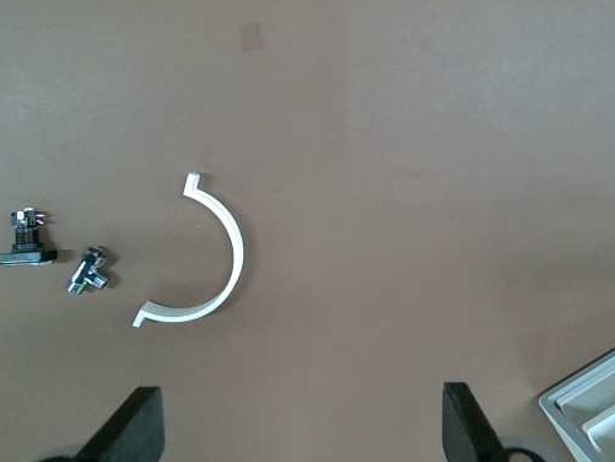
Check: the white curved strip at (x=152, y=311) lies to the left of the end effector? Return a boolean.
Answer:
true
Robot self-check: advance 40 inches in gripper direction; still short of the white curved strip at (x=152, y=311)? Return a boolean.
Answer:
false
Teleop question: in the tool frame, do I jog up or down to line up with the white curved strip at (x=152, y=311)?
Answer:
down
